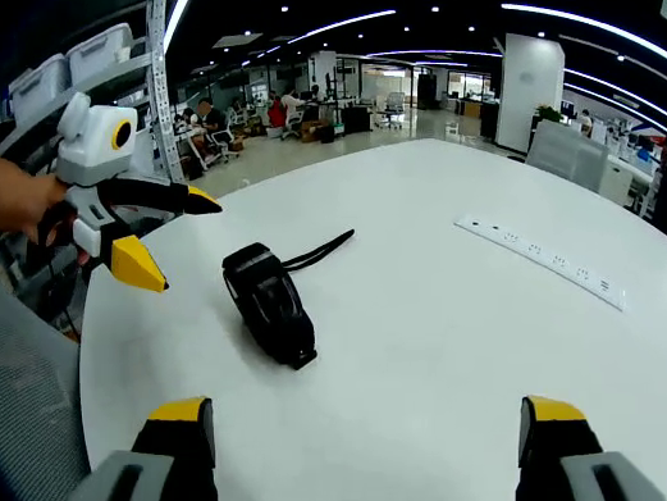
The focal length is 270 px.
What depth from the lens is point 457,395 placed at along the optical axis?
0.568ft

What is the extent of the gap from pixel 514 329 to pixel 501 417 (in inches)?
3.83

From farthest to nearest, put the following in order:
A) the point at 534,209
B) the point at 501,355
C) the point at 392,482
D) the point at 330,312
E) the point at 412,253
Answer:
the point at 534,209 > the point at 412,253 > the point at 330,312 > the point at 501,355 > the point at 392,482

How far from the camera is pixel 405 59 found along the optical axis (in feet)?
16.871

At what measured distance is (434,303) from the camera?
25.9 cm

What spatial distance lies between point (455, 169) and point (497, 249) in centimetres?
37.3

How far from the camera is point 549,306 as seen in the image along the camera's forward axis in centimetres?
22.9

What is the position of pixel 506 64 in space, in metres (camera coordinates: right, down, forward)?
(3.056, -3.669, 3.457)

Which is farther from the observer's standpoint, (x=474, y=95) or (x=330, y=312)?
(x=474, y=95)

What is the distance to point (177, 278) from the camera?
340 mm

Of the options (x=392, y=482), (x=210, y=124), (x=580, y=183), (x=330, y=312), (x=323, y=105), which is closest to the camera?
(x=392, y=482)

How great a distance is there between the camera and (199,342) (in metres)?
0.244

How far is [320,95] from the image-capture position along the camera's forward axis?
4.924 metres

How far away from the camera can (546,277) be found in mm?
269

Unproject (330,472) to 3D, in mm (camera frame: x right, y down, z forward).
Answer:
(-7, 147, 138)

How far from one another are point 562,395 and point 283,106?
530.0 centimetres

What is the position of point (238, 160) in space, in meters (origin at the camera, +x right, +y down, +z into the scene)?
(-1.560, -1.465, 4.073)

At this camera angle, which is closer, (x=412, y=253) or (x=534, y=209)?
(x=412, y=253)

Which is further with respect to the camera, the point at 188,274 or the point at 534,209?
the point at 534,209

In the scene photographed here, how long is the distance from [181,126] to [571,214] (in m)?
4.812

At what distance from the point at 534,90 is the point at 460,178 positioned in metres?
5.066

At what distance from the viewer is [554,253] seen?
308 millimetres

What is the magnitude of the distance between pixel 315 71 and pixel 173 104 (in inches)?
128.30
